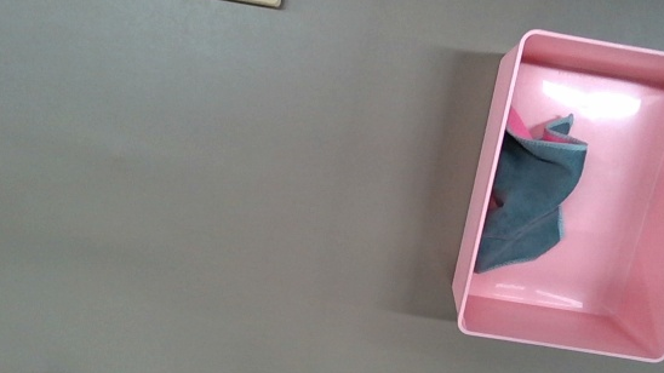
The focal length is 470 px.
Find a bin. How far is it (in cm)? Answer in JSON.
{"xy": [591, 97], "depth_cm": 55.2}
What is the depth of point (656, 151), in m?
0.565
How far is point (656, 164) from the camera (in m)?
0.568
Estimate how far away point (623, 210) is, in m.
0.582
